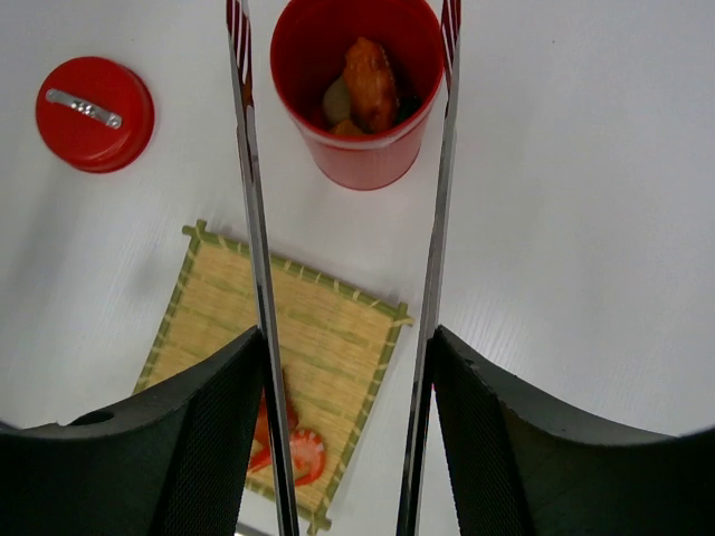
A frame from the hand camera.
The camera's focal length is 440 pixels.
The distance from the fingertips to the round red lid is 14.8 inches.
